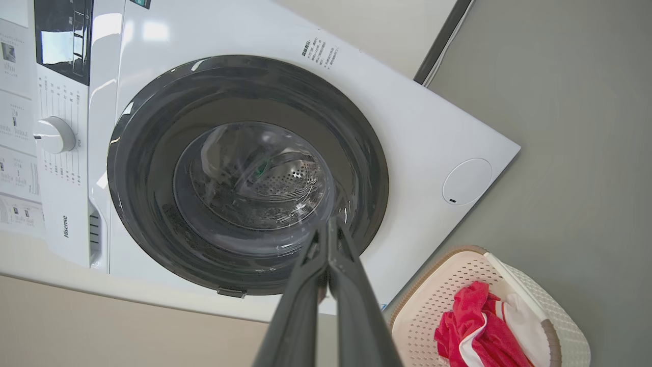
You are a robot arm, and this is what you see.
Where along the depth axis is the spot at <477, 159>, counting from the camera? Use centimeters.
48 centimeters
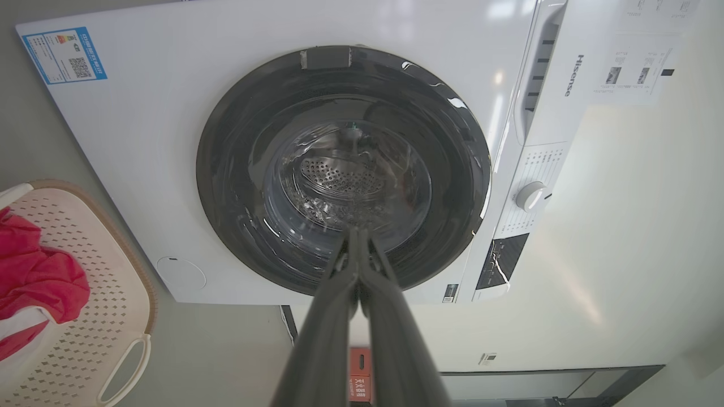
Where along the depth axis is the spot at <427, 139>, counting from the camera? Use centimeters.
45 centimeters
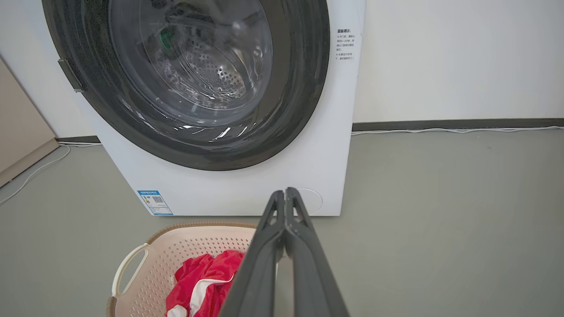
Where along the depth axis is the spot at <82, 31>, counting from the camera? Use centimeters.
38 centimeters
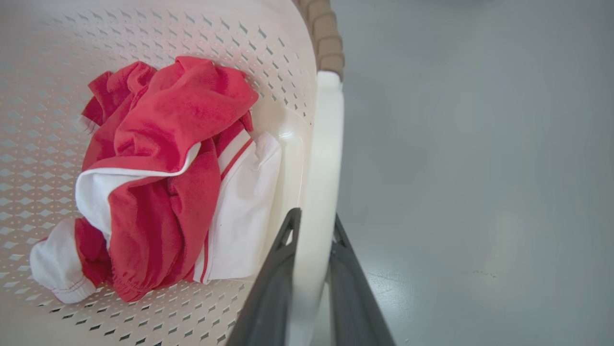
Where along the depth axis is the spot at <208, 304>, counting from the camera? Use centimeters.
18 centimeters
